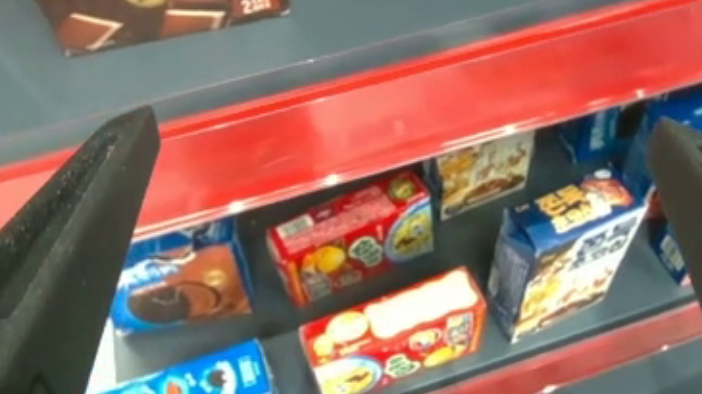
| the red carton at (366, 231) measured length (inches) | 6 |
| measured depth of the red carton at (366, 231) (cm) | 60 |
